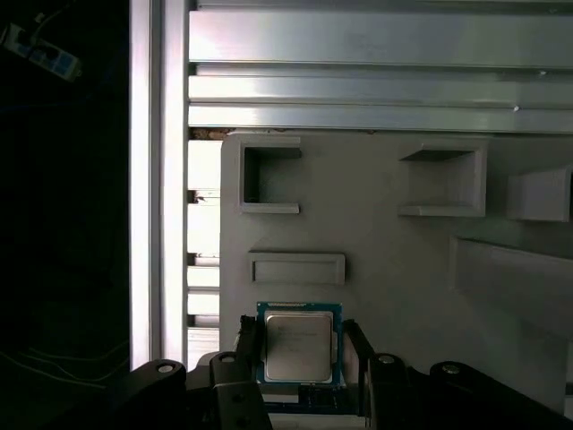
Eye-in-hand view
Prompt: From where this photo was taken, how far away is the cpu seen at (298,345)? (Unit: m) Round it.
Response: 0.15 meters.

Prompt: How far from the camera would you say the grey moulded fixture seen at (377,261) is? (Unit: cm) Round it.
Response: 22 centimeters.

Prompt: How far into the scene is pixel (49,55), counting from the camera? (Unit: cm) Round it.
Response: 104 centimeters.

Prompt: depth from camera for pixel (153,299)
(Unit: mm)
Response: 227 millimeters.

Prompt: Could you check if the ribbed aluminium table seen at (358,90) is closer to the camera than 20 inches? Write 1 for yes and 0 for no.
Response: 1

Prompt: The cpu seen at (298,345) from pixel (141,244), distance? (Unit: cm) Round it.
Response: 13 centimeters.

